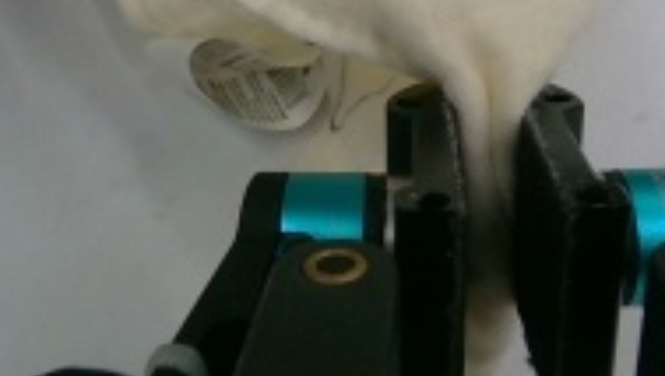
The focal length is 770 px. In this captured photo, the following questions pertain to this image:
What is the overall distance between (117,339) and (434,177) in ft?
0.367

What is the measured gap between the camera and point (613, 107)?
18.3 centimetres

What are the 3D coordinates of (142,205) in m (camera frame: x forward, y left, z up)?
(0.189, 0.045, -0.004)

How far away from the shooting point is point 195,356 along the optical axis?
0.230ft

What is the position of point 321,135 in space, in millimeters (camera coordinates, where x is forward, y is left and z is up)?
(192, 2, 13)

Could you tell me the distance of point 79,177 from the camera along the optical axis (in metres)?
0.195

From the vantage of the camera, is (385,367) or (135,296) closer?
(385,367)

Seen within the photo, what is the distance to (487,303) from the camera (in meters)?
0.102

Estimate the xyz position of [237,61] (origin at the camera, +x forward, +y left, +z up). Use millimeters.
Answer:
(188, 23, 31)

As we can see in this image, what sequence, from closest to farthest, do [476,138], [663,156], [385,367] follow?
[385,367], [476,138], [663,156]

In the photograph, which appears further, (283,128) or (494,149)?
(283,128)

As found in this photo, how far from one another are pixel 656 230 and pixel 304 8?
7.8 centimetres

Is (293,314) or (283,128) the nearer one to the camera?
(293,314)

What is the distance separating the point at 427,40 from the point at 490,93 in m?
0.013

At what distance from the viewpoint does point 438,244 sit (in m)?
0.078

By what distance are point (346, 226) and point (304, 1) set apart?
0.064 m

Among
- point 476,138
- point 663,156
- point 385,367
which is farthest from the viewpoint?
point 663,156

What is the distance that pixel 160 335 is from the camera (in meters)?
0.173

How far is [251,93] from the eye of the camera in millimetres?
191

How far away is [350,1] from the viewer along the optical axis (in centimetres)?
12.9

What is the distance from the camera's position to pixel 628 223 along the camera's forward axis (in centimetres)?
7.7

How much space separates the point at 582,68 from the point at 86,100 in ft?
0.427

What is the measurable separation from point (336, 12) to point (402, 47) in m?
0.019
